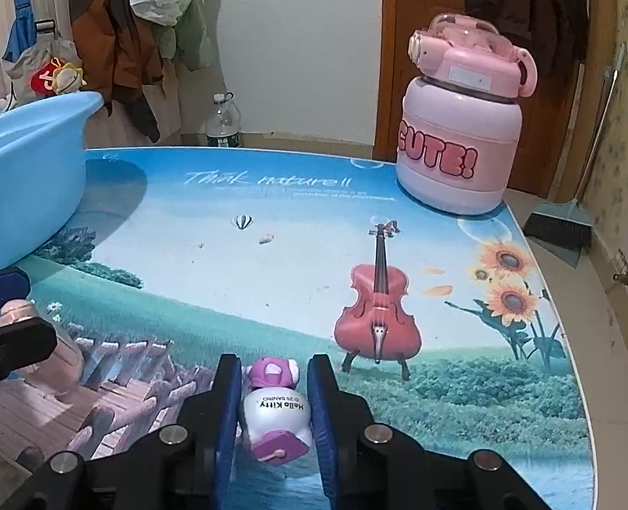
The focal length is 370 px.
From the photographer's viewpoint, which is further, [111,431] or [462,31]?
[462,31]

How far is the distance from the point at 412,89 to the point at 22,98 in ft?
3.954

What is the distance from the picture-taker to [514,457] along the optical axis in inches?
4.95

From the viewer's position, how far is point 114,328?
17.4 cm

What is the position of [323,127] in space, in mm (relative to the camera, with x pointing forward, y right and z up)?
(1630, 53, 593)

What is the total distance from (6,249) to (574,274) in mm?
1485

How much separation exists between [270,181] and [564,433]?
0.957 feet

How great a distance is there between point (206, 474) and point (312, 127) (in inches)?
66.99

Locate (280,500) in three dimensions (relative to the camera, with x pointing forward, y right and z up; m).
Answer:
(0.113, -0.010, -0.091)

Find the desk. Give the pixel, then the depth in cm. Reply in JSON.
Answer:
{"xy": [271, 248], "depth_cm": 23.9}

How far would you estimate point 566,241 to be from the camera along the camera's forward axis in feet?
3.837

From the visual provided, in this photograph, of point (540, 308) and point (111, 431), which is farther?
point (540, 308)

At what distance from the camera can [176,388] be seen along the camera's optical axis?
0.150 metres

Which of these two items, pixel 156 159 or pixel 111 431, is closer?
pixel 111 431

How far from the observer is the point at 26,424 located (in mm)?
118

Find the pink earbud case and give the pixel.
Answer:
[57, 355]

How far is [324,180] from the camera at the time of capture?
326 mm

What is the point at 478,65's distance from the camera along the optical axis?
0.715 feet

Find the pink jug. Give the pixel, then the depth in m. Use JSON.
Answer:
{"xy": [462, 147], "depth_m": 0.247}

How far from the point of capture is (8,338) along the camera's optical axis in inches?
3.65
